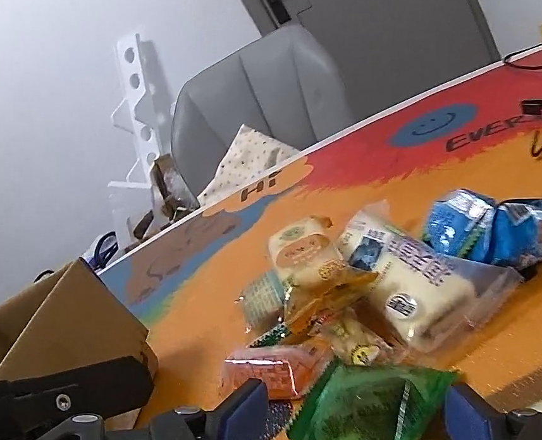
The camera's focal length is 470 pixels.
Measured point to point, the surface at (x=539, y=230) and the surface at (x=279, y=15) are 188.9 centimetres apart.
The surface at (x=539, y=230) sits 20.4 centimetres from the camera.
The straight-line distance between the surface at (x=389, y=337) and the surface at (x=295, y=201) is 27.2 centimetres.
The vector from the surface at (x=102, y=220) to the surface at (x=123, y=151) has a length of 39.3 centimetres.
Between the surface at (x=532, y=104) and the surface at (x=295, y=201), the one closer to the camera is the surface at (x=532, y=104).
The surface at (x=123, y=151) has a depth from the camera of 216.9 centimetres.
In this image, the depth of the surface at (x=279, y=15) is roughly 187.6 centimetres.
